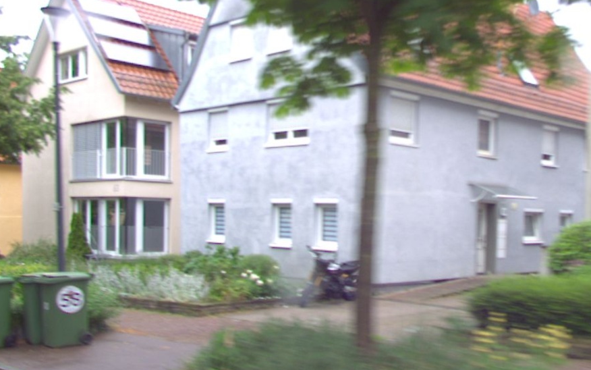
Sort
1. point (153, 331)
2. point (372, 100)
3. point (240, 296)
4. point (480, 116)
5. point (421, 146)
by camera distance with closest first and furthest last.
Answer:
point (372, 100)
point (153, 331)
point (240, 296)
point (421, 146)
point (480, 116)

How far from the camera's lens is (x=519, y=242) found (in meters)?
20.2

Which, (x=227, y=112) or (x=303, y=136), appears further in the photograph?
(x=227, y=112)

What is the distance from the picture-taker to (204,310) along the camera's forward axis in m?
13.4

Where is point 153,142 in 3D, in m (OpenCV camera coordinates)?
(-5.95, -1.73, 29.60)

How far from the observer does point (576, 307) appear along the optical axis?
7.97 meters

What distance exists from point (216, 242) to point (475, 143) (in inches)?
320

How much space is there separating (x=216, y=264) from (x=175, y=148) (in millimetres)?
9637

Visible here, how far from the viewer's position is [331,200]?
1685cm

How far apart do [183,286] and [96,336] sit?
308 centimetres

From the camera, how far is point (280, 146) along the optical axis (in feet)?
60.7

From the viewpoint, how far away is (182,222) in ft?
70.8

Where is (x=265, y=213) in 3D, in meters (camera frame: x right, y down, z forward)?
(-0.79, 0.76, 18.65)

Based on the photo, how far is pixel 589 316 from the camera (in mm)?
7866

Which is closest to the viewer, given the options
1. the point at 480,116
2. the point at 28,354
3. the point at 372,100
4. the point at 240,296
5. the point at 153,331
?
the point at 372,100

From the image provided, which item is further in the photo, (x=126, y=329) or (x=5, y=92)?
(x=5, y=92)

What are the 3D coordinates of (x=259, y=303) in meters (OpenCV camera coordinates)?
(-0.74, 2.43, 14.20)

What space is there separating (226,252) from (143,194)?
8.50 metres

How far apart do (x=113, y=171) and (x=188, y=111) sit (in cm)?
498

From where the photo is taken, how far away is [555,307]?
8.19 m

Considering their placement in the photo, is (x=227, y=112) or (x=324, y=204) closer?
(x=324, y=204)

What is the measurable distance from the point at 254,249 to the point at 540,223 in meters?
9.42

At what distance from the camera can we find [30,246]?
97.4 ft
